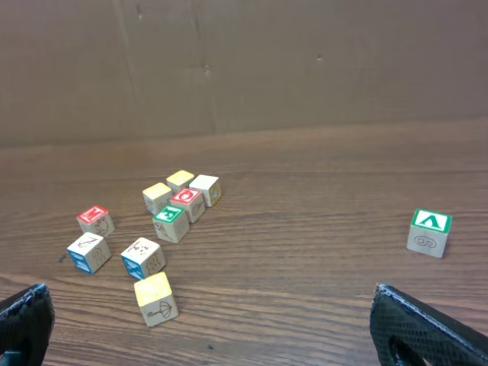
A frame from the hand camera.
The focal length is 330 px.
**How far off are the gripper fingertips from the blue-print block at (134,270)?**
26.1 cm

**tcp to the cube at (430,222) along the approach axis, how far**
19.0 cm

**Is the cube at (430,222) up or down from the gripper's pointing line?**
down

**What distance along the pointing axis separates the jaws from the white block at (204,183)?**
32.0 cm

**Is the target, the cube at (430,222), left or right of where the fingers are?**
right

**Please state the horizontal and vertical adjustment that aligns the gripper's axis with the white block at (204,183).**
left by 0.8 cm / down by 11.1 cm

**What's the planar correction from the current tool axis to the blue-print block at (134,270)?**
left by 7.8 cm / down by 15.3 cm

